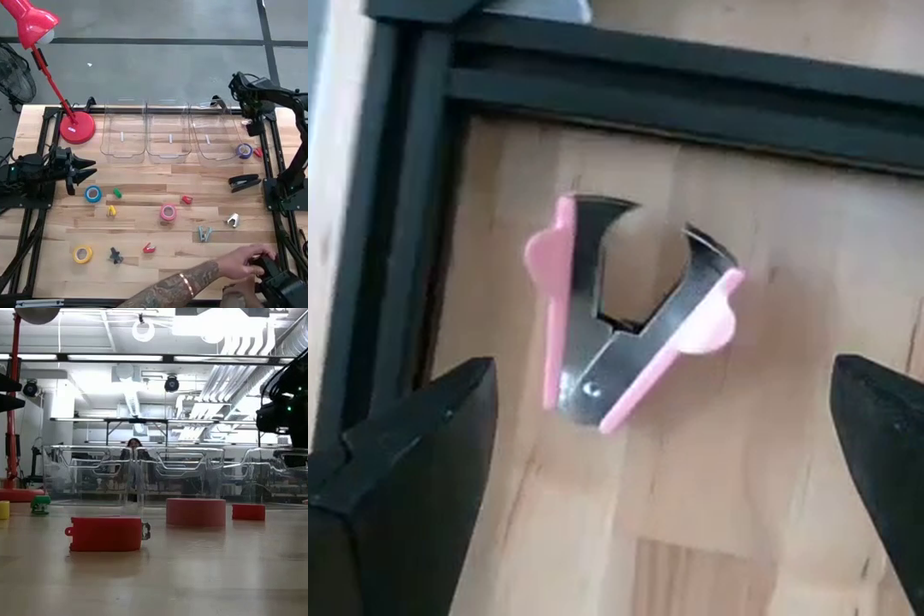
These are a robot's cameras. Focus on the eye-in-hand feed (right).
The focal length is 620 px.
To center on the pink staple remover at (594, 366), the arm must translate left.
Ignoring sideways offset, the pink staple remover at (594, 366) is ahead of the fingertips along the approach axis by 3 centimetres.
